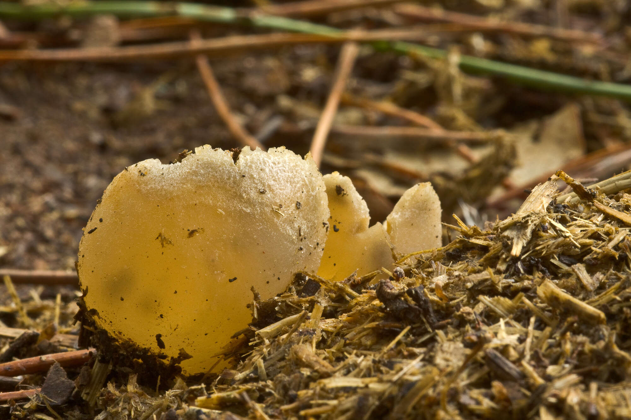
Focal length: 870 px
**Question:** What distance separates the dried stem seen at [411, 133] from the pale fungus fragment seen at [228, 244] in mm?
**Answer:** 76 mm

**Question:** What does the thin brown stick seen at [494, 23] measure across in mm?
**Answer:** 2 mm

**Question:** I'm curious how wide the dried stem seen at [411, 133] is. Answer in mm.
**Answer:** 2 mm

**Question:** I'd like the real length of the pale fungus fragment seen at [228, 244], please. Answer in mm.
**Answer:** 45 mm

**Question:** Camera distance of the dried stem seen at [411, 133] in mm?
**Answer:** 173 mm

